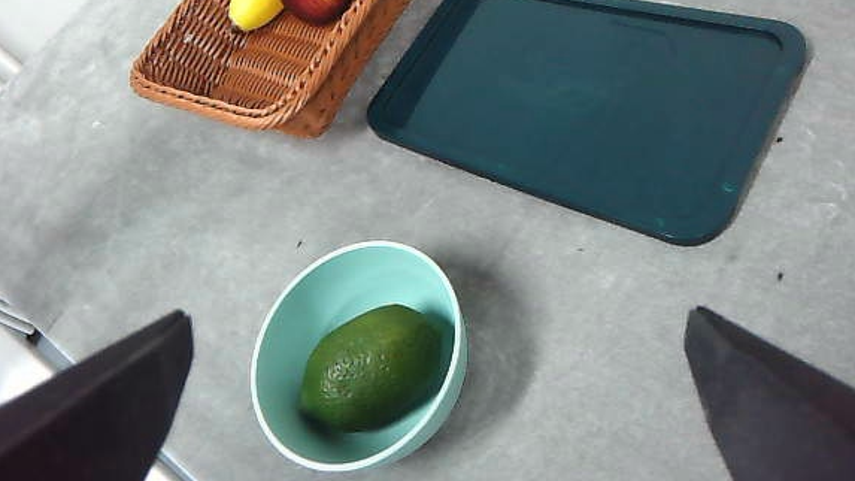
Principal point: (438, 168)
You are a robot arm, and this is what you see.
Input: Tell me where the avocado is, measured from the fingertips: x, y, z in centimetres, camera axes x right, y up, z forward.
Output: (-3.5, -7.3, 21.9)
